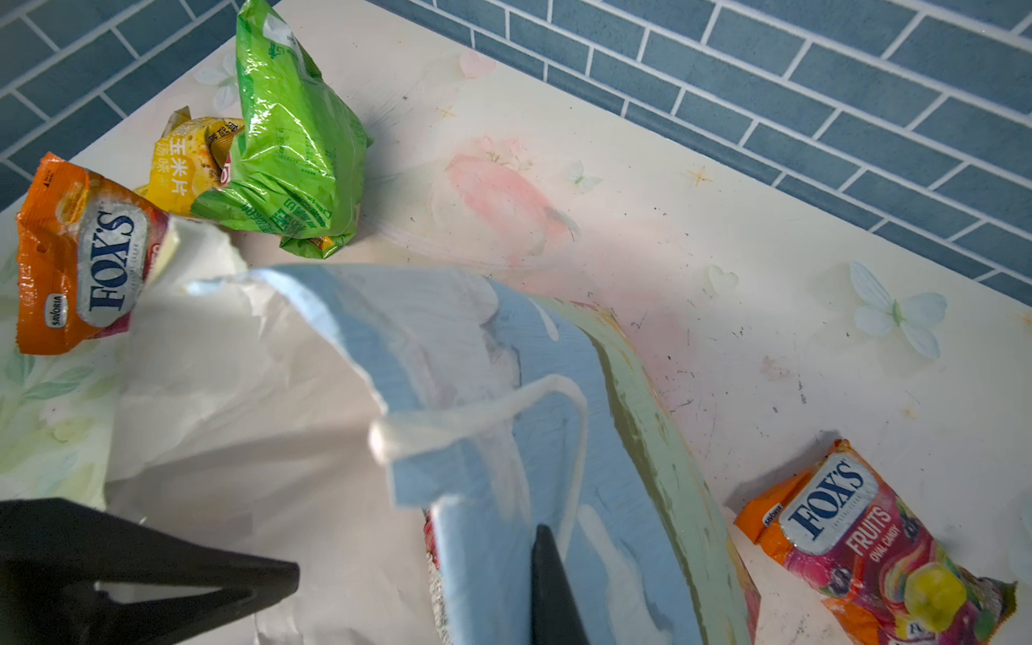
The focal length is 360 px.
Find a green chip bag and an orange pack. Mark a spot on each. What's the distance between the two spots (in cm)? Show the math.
Green chip bag: pixel (288, 191), depth ~ 31.9 cm
Orange pack: pixel (836, 527), depth ~ 28.2 cm
Gap in the image plane ~ 51.9 cm
Depth gap = 31.9 - 28.2 = 3.7 cm
Distance = sqrt(gap in the image plane**2 + depth gap**2) = sqrt(51.9**2 + 3.7**2) = 52.0 cm
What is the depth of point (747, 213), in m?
0.437
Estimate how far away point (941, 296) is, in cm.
40.8
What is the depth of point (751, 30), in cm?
36.5
